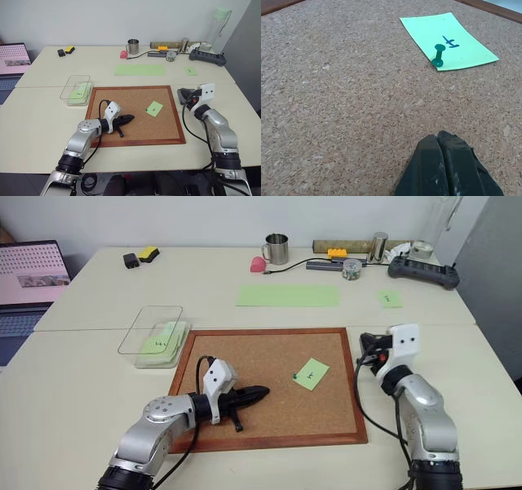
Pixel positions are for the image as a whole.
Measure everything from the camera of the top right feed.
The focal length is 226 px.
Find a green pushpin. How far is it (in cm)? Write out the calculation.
Position in the image: (437, 58)
Endpoints: (436, 67), (439, 44)
Span in the image = √((439 − 436)² + (67 − 44)²) = 23 px
Real span ≈ 1.5 cm
Depth = focal length × real span / span in the image = 226 × 1.5 / 23 = 14.7 cm
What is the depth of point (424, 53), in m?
0.158
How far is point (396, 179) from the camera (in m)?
0.094
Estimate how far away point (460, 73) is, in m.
0.148
